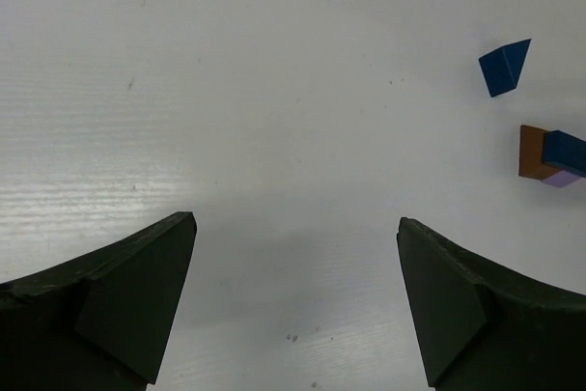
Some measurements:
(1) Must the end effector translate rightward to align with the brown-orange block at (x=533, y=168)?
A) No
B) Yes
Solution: B
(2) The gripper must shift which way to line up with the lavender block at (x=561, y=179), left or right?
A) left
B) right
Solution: B
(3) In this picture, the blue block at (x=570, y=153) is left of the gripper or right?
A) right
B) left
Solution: A
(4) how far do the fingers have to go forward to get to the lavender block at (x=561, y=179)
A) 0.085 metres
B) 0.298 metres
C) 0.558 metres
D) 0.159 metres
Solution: D
